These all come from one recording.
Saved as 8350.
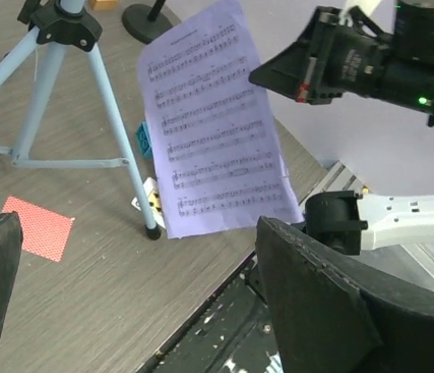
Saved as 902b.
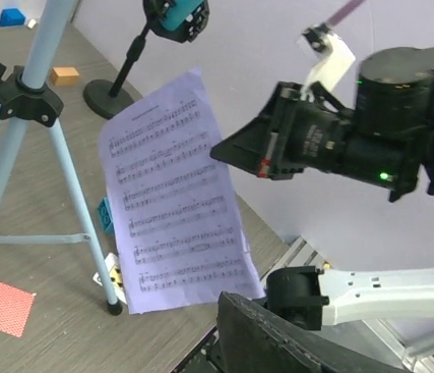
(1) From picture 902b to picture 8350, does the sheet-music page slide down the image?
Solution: No.
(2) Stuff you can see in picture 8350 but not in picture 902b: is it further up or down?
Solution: Down.
